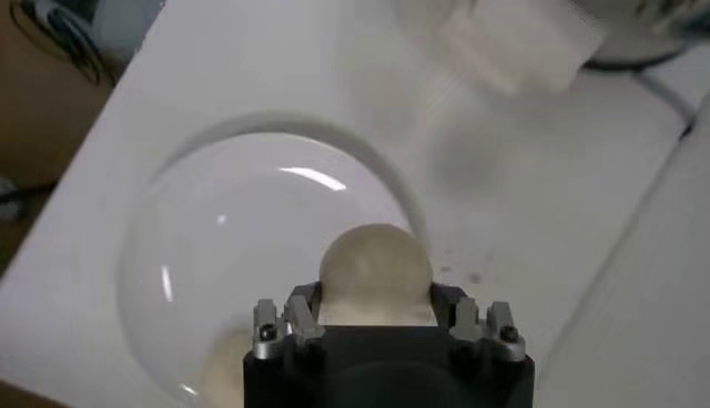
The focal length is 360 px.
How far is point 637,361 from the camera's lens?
0.500 metres

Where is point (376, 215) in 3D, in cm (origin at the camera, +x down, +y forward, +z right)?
(1.1, 40.8, 2.0)

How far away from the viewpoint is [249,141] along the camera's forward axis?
36.9 cm

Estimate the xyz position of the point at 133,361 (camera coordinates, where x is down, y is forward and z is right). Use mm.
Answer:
(172, 397, -249)

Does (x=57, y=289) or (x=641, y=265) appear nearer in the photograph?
(x=57, y=289)

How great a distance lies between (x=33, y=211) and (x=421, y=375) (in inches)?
50.14

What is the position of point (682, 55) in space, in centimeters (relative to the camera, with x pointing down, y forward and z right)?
(-18.8, 45.3, 40.6)

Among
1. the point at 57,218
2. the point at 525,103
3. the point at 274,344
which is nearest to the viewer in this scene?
the point at 274,344

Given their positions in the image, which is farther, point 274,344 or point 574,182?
point 574,182

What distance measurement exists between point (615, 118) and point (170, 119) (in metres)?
0.522

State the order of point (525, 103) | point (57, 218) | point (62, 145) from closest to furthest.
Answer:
point (57, 218) < point (525, 103) < point (62, 145)

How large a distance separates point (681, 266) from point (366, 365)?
22.02 inches

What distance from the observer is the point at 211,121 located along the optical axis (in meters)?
0.382

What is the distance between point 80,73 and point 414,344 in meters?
1.201

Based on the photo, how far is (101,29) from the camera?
2.611 ft

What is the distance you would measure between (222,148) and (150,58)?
4.62 inches

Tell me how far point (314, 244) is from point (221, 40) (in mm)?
237

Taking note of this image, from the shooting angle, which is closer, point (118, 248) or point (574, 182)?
point (118, 248)

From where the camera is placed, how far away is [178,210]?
37.5cm

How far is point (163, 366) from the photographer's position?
1.269 ft

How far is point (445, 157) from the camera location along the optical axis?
0.427 metres

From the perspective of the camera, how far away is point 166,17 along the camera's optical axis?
363 millimetres

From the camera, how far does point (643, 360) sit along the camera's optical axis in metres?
0.502
